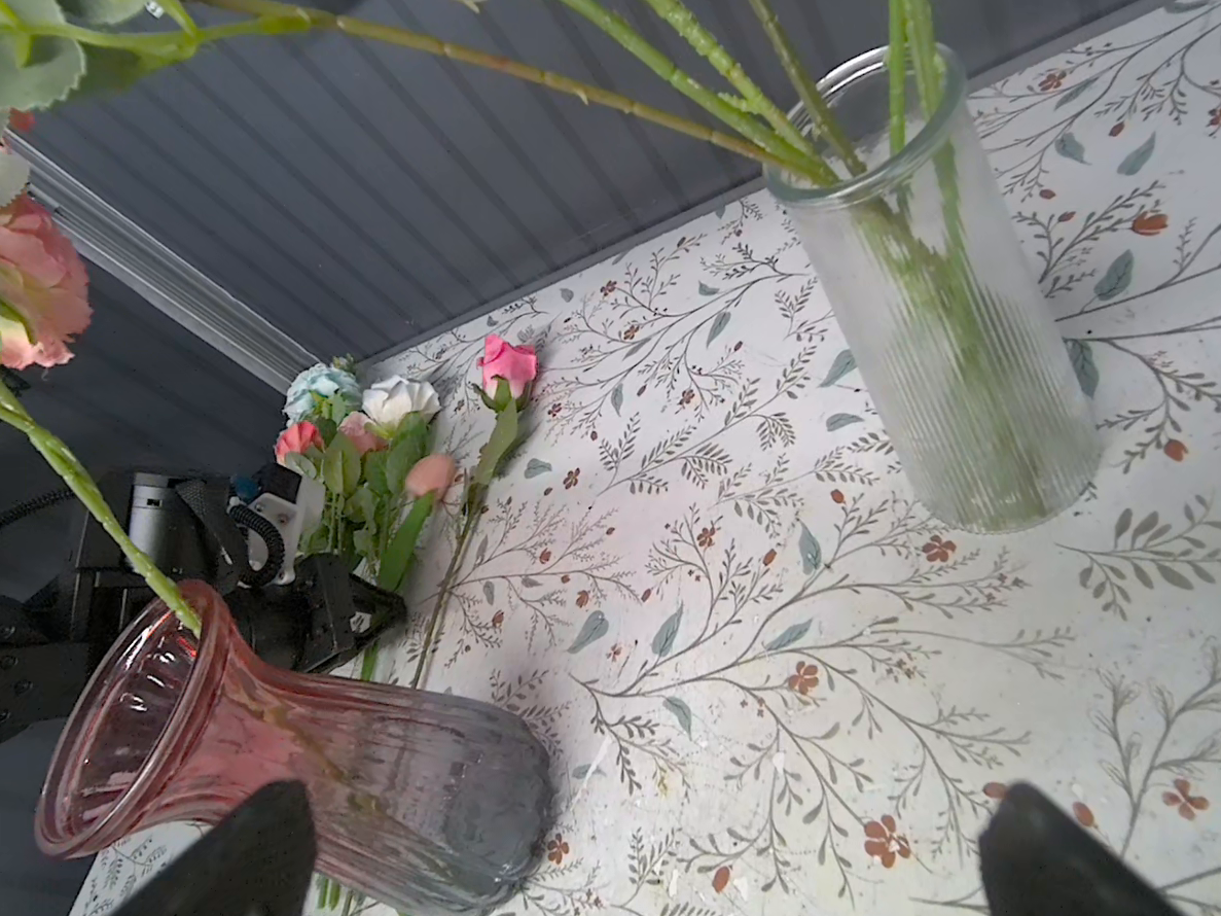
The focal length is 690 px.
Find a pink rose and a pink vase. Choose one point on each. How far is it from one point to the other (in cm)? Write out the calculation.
Pink rose: at (510, 358), depth ≈ 59.9 cm
Pink vase: at (421, 770), depth ≈ 33.3 cm
Offset across the image ≈ 21.0 cm
Depth offset = 59.9 − 33.3 = 26.6 cm
Straight-line distance = √(offset across the image² + depth offset²) = √(21.0² + 26.6²) = 33.9 cm
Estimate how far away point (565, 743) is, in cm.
41.1
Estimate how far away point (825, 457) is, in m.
0.410
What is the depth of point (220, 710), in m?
0.262
